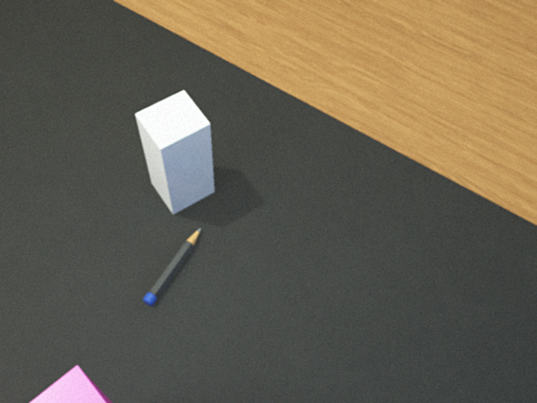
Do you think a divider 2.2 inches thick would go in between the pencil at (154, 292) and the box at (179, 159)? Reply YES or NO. NO.
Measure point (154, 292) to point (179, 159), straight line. ~4.8 inches.
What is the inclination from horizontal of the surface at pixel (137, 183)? ~0°.
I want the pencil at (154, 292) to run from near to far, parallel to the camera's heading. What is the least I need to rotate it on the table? ~25°.
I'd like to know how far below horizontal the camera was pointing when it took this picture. ~60°.
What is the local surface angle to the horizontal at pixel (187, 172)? ~90°.
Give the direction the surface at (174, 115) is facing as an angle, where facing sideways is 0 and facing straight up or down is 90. ~90°.
